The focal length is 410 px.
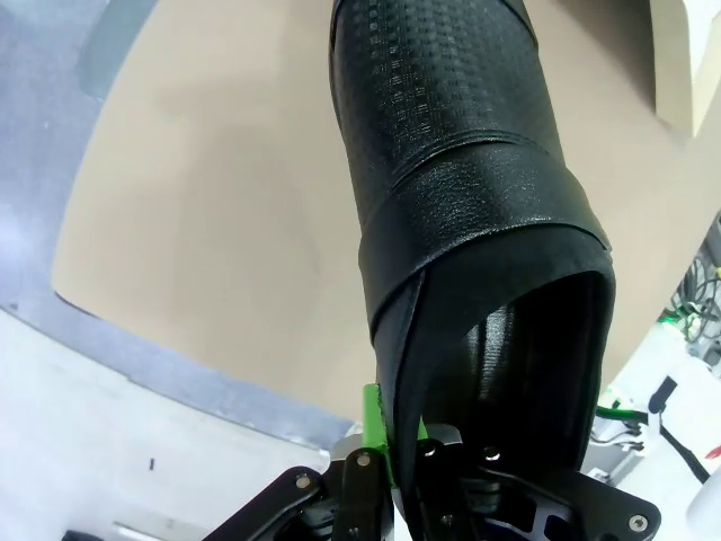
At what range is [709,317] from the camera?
53.3 cm

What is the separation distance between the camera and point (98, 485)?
1.323 metres

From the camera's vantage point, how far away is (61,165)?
0.913m

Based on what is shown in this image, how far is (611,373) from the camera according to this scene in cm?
43.0

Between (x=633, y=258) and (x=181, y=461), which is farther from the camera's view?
(x=181, y=461)

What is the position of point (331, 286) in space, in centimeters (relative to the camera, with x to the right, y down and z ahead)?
(-2.9, -0.5, 31.5)

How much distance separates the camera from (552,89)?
27.3 cm

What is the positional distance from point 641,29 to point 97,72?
1.215 m

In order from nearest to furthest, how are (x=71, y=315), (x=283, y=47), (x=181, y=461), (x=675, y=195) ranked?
1. (x=283, y=47)
2. (x=675, y=195)
3. (x=71, y=315)
4. (x=181, y=461)

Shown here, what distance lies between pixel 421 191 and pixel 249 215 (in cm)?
20.9

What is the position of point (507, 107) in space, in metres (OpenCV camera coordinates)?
(0.040, -0.054, 0.105)

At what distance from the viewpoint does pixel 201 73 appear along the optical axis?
8.94 inches

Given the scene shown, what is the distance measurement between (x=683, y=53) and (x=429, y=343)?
0.304 metres

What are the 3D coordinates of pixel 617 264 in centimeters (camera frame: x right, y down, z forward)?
(25.3, -3.0, 36.1)

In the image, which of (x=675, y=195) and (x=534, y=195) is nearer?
(x=534, y=195)

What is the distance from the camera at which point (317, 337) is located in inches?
13.09

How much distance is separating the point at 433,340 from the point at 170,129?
0.801ft

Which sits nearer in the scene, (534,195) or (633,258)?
(534,195)

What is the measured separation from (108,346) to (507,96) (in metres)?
1.433

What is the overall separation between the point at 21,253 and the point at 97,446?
0.774 meters

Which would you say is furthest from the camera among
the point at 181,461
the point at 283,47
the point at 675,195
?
the point at 181,461

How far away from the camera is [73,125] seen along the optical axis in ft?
2.877

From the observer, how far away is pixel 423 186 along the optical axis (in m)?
0.095
